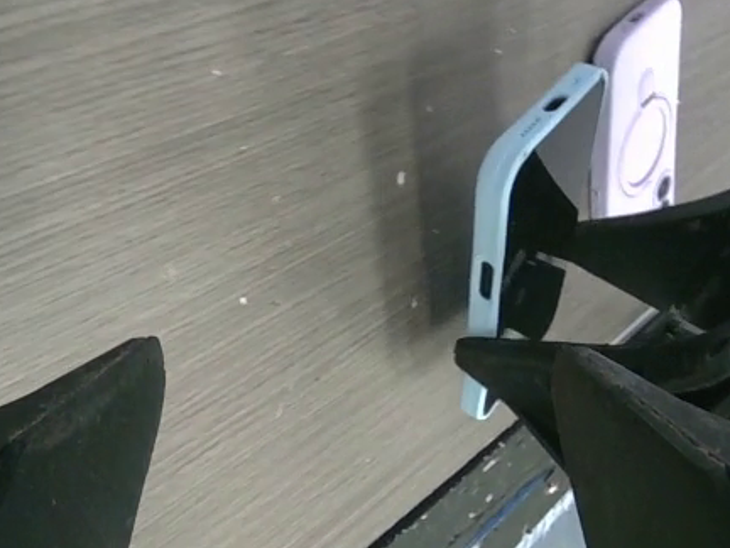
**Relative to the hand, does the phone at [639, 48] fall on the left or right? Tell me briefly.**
Hmm, right.

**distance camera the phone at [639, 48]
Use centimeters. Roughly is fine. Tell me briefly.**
Around 36 centimetres.

